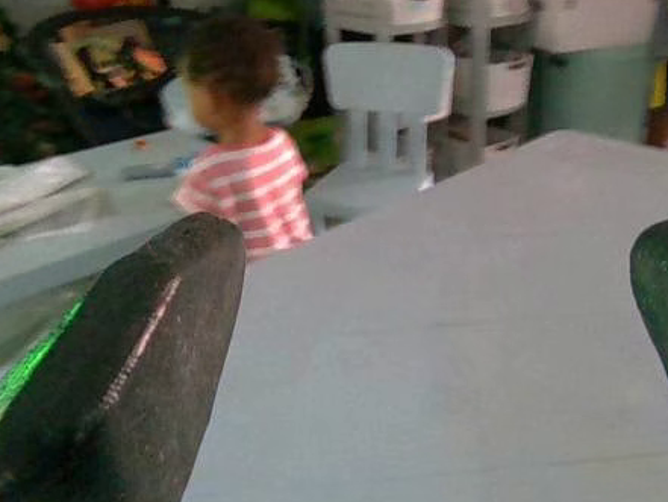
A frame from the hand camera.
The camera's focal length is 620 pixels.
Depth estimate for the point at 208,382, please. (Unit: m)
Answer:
0.089 m
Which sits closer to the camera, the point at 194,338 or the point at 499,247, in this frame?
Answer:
the point at 194,338
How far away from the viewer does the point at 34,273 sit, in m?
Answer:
1.030 m
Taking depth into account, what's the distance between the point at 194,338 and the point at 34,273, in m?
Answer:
1.053 m
